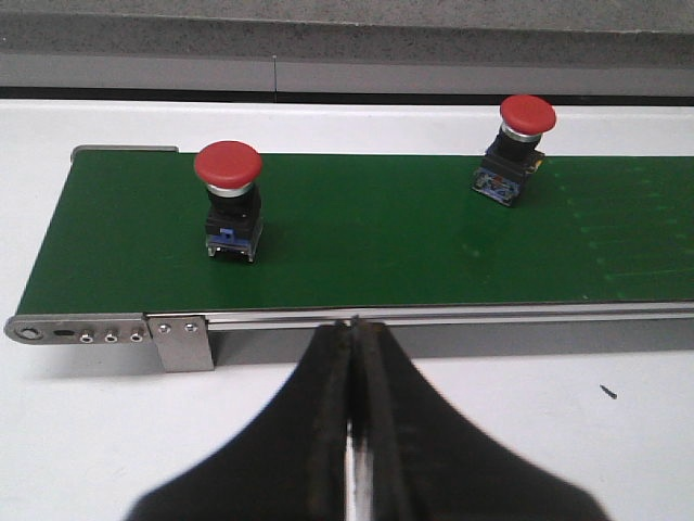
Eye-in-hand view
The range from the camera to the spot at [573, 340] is 41.5 cm.
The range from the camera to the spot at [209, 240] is 33.4 cm.
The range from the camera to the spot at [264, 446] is 7.0 cm.
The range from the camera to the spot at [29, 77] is 54.4 cm.
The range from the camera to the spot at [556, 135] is 58.0 cm.
